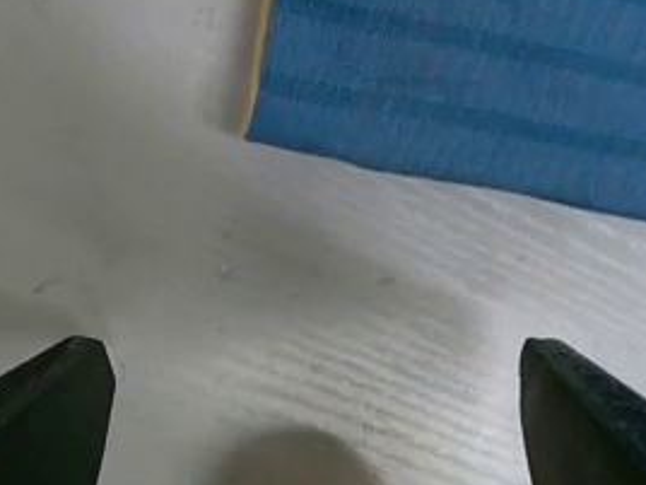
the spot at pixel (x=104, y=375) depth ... 5.9 inches
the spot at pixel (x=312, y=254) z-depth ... 6.0 inches
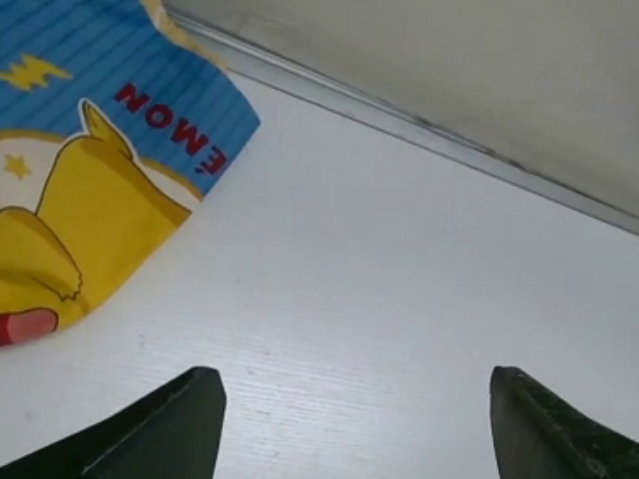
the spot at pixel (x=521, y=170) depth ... 27.2 inches
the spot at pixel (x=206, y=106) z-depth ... 20.3 inches
